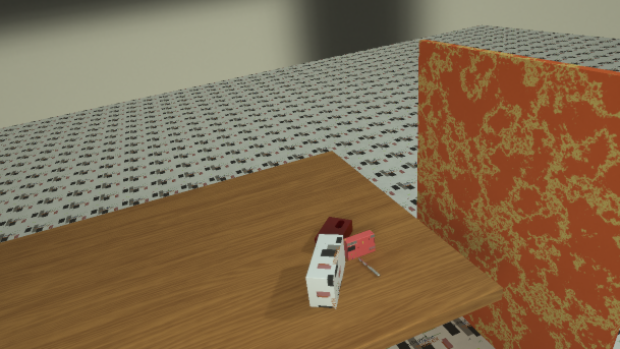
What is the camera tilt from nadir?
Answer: 63°.
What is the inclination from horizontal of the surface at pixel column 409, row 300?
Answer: 0°.
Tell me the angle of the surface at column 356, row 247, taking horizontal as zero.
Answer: 90°.
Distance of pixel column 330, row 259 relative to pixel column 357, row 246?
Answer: 106 mm.
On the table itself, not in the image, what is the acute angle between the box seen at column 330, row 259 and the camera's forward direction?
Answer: 15°.
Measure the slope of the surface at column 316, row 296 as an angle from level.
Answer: 90°.
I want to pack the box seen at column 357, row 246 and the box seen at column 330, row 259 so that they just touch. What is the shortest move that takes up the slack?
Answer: 8 mm.
